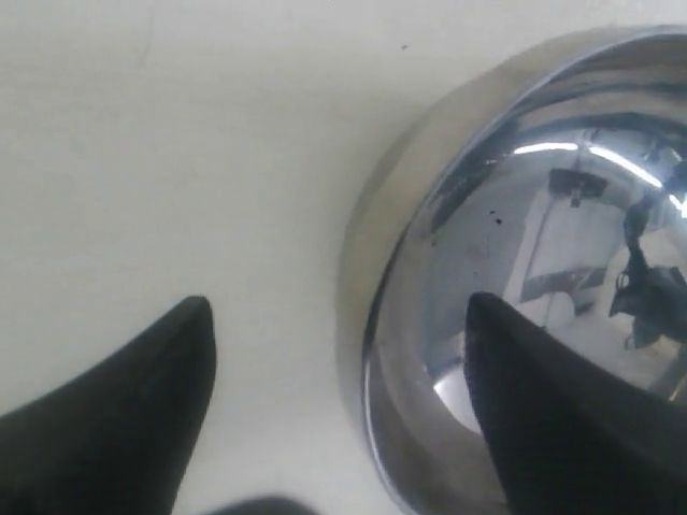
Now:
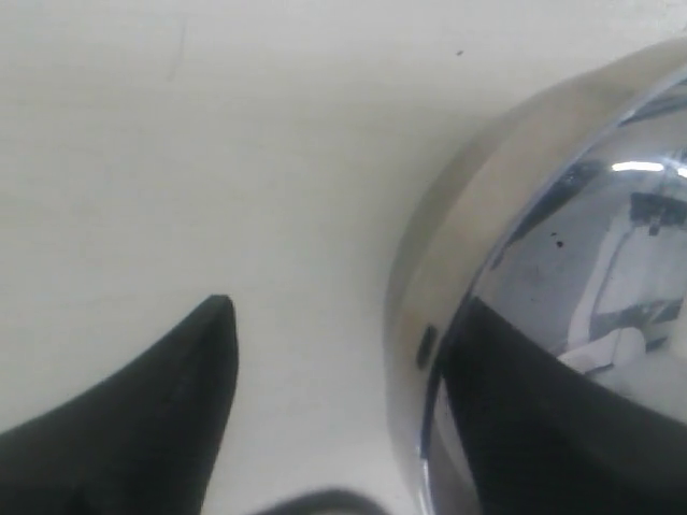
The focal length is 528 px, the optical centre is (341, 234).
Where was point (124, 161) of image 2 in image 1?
[96, 141]
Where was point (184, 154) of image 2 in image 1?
[153, 135]
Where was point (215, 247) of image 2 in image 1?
[183, 222]
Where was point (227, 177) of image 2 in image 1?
[193, 157]
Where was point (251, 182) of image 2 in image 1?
[215, 161]
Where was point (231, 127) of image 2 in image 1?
[197, 110]
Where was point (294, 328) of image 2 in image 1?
[257, 299]
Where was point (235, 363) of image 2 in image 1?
on the gripper
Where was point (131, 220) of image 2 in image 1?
[103, 196]
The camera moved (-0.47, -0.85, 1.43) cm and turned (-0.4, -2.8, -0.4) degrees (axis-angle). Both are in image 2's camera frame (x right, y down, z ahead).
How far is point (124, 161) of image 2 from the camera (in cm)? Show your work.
In image 1: (96, 141)
Lens distortion: small
Without the rotation = (96, 141) rotated by (0.4, 2.8, 0.4) degrees = (127, 138)
Disparity in y = 138 - 161 = -23 px
Pixels from centre = 138 - 234 = -96 px
Depth = (focal length * move down - pixels from centre * move ahead) / disparity = (528 * (-0.85) - (-96) * 1.43) / (-23) = (-448.8 - (-137.28)) / (-23) = -311.52 / (-23) = 13.5 cm
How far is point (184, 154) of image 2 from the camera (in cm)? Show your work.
In image 1: (153, 135)
Lens distortion: small
Without the rotation = (153, 135) rotated by (0.4, 2.8, 0.4) degrees = (182, 132)
Disparity in y = 132 - 154 = -22 px
Pixels from centre = 132 - 234 = -102 px
Depth = (focal length * move down - pixels from centre * move ahead) / disparity = (528 * (-0.85) - (-102) * 1.43) / (-22) = (-448.8 - (-145.86)) / (-22) = -302.94 / (-22) = 13.8 cm
